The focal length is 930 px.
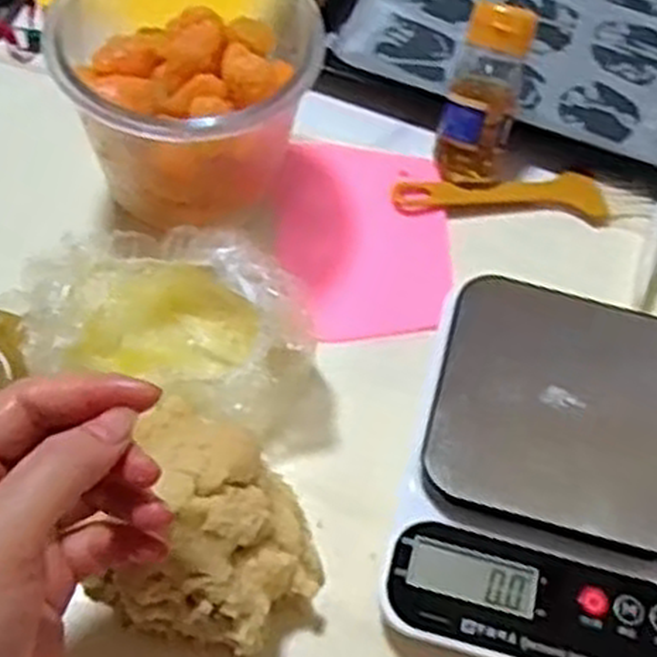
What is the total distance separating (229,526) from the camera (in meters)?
0.358

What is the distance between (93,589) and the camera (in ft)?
1.281

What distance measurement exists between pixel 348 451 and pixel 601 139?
260 mm

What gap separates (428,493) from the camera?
403 millimetres

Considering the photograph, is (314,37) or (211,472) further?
(314,37)

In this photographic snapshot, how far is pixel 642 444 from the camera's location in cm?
41.2

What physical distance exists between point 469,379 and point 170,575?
0.160 metres

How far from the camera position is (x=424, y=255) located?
19.79 inches

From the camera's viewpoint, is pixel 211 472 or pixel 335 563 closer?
pixel 211 472

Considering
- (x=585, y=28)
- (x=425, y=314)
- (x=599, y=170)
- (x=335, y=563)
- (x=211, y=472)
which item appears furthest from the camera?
(x=585, y=28)

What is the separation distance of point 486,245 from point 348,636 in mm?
227

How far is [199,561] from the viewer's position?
356 mm

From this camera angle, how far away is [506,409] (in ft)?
1.371

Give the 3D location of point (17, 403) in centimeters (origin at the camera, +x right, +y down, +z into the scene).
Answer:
(-10.3, 2.5, 30.5)

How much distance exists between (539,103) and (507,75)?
75mm

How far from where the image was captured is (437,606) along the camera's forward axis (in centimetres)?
38.3

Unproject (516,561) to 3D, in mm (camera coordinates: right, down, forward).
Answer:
(81, 100, 396)

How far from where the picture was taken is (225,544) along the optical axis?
0.360 metres

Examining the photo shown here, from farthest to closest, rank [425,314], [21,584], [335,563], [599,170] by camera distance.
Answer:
[599,170] > [425,314] > [335,563] > [21,584]

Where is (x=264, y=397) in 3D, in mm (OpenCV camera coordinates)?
(-29, 31, 417)

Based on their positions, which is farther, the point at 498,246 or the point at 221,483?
the point at 498,246

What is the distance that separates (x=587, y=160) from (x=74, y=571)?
37.8 centimetres

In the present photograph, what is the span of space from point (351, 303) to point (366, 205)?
0.203 ft
